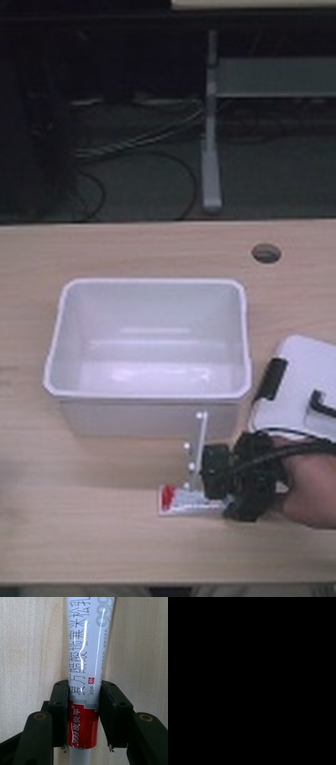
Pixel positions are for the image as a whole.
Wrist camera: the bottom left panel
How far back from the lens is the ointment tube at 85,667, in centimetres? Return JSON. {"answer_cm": 8.1}
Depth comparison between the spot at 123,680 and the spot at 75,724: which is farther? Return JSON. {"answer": "spot at 123,680"}
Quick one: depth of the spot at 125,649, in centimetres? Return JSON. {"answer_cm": 11.0}
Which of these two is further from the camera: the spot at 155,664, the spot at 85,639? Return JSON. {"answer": "spot at 155,664"}
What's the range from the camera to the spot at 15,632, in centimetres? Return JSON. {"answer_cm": 10.0}
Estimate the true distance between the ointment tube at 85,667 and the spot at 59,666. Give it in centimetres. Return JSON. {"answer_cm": 3.1}
